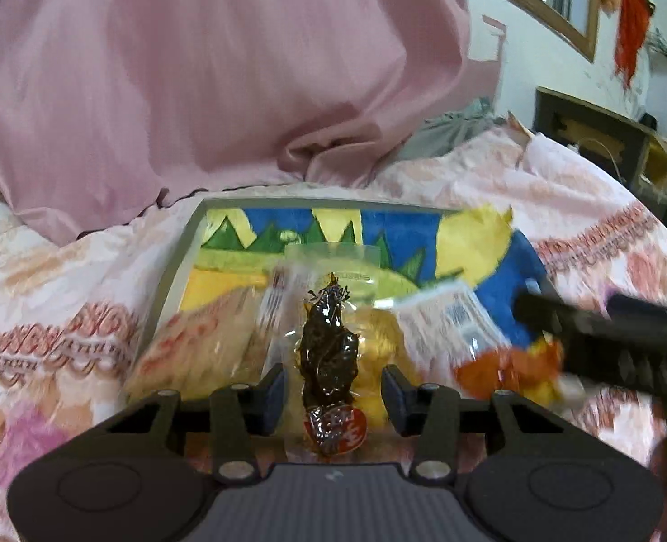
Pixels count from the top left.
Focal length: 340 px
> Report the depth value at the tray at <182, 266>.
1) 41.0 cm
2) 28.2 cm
2
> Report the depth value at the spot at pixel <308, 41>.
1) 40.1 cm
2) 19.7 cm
1
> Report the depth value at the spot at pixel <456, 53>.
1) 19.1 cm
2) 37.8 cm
2
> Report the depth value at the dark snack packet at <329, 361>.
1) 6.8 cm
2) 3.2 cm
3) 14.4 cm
3
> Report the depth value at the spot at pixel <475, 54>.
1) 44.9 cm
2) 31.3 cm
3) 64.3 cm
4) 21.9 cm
3
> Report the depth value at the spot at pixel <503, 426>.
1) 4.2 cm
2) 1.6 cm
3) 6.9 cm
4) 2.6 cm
3
